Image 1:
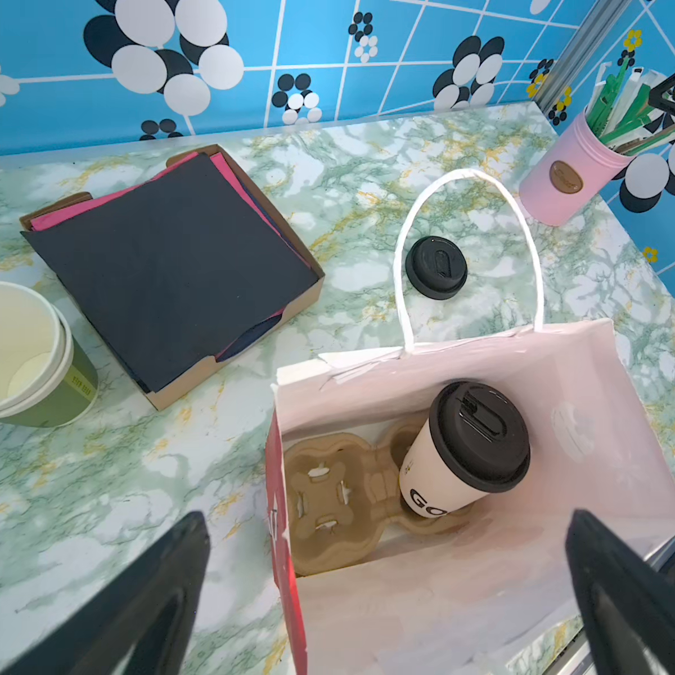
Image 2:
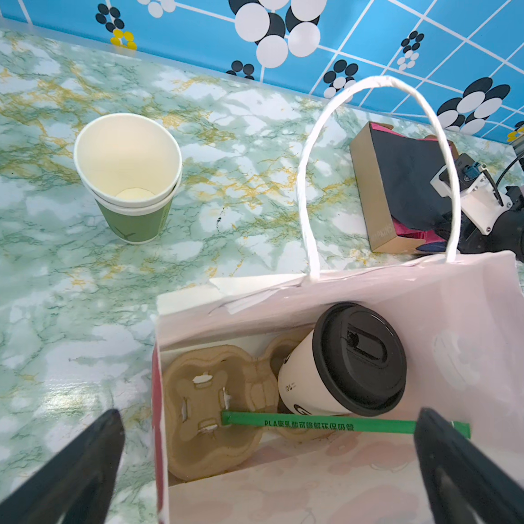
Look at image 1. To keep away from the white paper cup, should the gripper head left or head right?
Left.
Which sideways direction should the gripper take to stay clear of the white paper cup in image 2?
Right.
